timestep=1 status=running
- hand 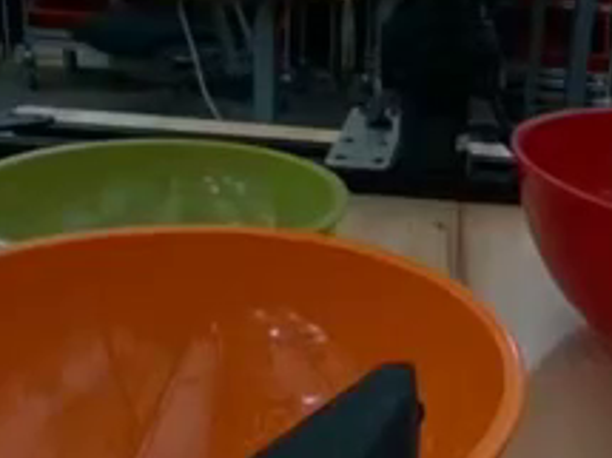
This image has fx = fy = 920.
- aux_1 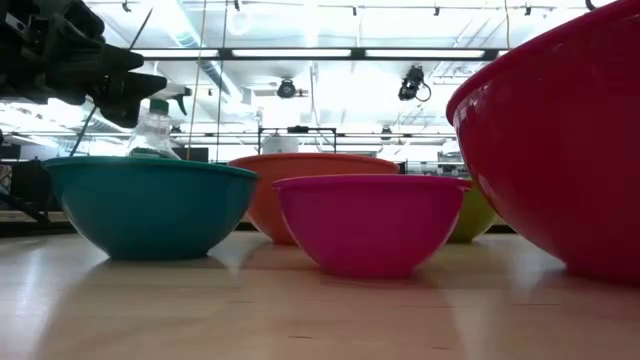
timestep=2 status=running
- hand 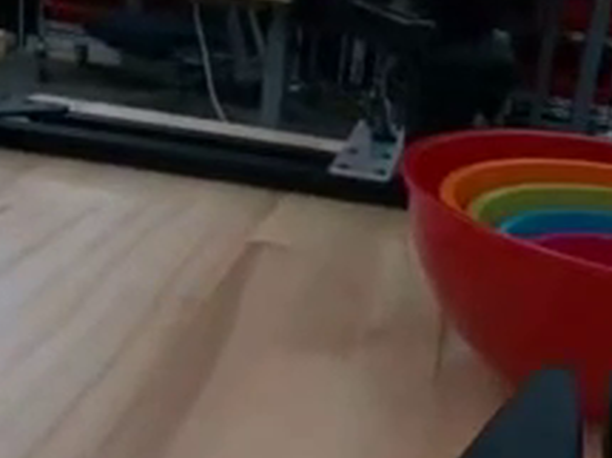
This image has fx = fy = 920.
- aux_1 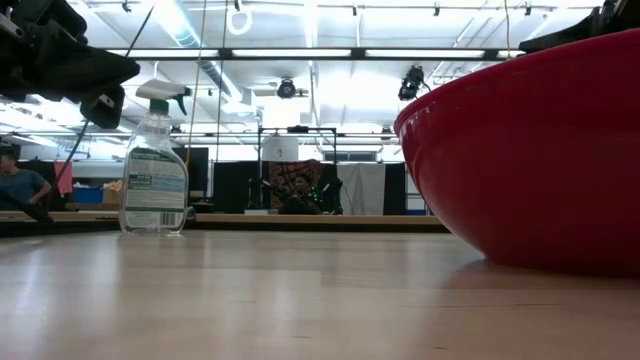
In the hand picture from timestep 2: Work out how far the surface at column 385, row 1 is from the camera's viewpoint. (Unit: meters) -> 0.674 m.
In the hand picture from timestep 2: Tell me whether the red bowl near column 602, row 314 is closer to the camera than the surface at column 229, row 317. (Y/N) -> Y.
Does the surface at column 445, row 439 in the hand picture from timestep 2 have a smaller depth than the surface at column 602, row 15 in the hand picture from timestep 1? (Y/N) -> Y.
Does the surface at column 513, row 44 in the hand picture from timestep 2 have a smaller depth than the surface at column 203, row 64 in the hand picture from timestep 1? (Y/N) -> Y.
